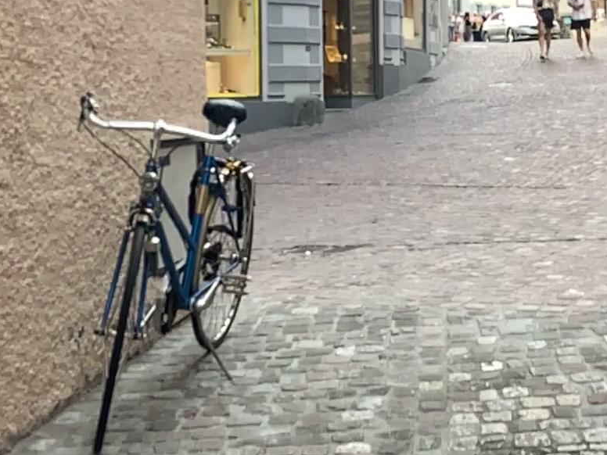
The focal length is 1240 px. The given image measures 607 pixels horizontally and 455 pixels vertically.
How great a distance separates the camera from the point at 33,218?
3.94 m

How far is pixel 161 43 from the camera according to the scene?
197 inches

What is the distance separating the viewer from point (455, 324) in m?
4.87

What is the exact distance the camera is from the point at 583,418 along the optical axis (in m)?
3.77

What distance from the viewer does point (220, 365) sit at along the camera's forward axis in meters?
4.59
